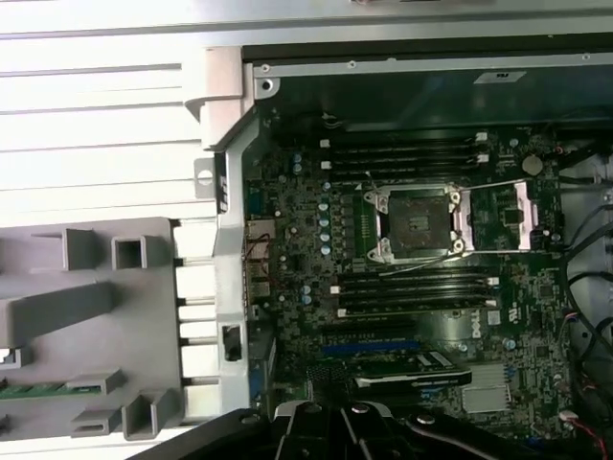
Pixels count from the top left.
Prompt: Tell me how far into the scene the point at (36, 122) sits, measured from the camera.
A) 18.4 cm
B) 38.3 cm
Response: B

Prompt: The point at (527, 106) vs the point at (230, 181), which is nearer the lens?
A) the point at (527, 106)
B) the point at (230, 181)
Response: B

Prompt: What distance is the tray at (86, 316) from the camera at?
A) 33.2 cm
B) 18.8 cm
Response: A

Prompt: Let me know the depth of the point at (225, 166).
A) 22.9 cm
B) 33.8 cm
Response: A

